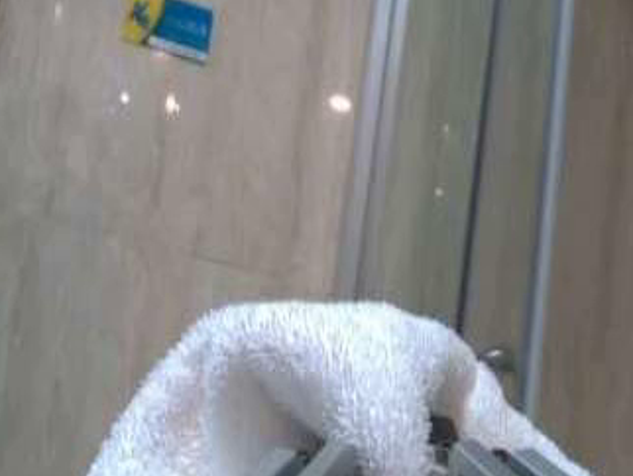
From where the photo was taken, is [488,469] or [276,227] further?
[276,227]

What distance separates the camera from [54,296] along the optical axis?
88.5cm

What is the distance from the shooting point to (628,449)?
3.317 ft

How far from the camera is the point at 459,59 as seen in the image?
99.2cm

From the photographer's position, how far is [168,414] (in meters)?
0.188

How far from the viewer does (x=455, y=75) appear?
0.993m

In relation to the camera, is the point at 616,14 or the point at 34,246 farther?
the point at 616,14

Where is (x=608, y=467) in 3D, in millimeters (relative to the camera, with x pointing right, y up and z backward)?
(476, -277, -999)

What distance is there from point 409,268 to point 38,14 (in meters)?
0.588

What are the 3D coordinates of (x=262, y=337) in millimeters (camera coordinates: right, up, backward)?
(-14, -22, -189)

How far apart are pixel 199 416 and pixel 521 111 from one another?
44.9cm

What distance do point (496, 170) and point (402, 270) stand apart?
39.5cm

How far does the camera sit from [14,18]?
2.951ft

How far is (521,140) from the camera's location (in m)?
0.556

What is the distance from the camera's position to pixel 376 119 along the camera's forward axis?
3.149 ft

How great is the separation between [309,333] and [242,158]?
2.506 feet

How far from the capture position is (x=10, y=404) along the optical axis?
86.7cm

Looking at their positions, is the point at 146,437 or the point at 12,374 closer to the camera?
the point at 146,437

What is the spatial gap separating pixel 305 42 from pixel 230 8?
11.5cm

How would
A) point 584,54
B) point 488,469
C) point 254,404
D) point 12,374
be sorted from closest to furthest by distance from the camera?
point 488,469, point 254,404, point 12,374, point 584,54

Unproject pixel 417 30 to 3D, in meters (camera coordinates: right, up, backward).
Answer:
(0.163, 0.240, -0.978)

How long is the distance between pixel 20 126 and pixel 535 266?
0.698 meters

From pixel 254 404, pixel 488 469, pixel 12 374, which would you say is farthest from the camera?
pixel 12 374
